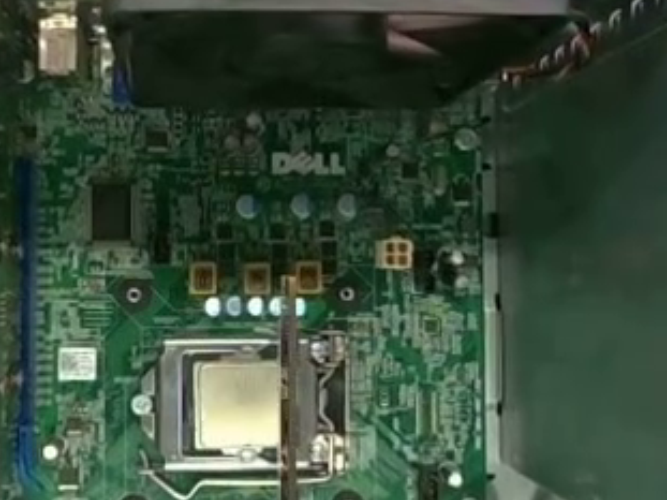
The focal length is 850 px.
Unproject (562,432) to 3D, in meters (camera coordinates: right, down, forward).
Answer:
(0.070, 0.056, 0.271)

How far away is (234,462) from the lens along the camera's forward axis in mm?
291

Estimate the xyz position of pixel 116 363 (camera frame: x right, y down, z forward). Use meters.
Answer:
(-0.076, 0.040, 0.291)

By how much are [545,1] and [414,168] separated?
0.474 ft

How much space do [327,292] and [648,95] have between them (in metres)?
0.13

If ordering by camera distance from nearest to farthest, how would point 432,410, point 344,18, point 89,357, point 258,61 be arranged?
1. point 344,18
2. point 258,61
3. point 89,357
4. point 432,410

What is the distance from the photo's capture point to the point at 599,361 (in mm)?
247

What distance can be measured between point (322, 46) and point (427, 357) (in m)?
0.15

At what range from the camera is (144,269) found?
0.964 feet

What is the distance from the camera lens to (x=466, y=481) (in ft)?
1.02

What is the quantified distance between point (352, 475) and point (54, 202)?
0.14 meters

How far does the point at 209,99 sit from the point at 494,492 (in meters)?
0.18

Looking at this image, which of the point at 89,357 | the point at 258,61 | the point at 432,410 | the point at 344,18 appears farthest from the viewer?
the point at 432,410

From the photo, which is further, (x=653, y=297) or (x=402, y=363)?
(x=402, y=363)

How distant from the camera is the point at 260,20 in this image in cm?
18.0

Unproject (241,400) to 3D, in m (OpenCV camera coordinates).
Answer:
(-0.032, 0.052, 0.292)

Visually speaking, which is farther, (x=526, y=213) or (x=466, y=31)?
(x=526, y=213)

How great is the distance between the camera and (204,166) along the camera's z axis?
0.981 ft

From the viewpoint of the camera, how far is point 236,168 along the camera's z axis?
30.1cm

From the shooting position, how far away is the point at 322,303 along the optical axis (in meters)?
0.30

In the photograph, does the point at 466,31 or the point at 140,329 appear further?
the point at 140,329

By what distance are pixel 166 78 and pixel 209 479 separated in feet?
0.47

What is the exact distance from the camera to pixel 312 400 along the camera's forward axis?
29.7 centimetres
